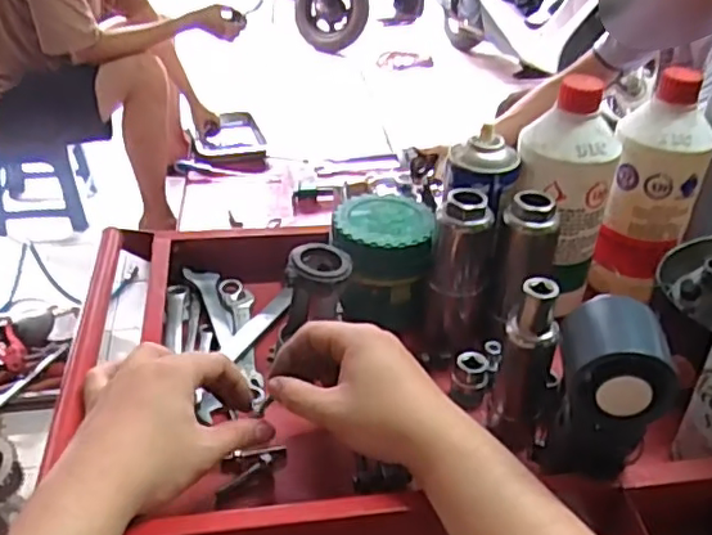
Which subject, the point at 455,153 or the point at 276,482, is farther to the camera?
the point at 455,153

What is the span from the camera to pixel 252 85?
2694 millimetres

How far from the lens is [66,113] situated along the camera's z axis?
2038 mm

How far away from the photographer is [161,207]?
2.082m

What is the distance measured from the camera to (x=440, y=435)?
429 millimetres

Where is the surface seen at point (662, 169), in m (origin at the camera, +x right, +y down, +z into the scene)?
(0.275, -0.088, 0.640)

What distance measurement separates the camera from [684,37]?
1.506m

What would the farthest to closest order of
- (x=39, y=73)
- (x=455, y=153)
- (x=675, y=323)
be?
(x=39, y=73)
(x=455, y=153)
(x=675, y=323)

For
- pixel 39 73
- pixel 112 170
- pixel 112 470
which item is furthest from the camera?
pixel 112 170

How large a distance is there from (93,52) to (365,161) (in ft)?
2.675

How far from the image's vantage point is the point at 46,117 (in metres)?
2.029

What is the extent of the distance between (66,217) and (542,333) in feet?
6.483

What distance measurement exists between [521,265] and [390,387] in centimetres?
20.8

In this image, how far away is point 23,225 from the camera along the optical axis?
2165 mm

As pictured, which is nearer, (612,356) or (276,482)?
(612,356)

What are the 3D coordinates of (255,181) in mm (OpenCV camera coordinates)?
(-291, -246, 2058)

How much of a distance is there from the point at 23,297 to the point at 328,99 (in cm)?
128.2

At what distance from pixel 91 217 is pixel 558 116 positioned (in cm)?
209.6

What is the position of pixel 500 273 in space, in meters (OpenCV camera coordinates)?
(0.125, 0.005, 0.618)

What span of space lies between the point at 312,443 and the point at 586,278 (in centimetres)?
33.4

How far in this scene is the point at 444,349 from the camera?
64.8 centimetres

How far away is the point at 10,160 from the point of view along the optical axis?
214.5cm

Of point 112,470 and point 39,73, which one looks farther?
point 39,73
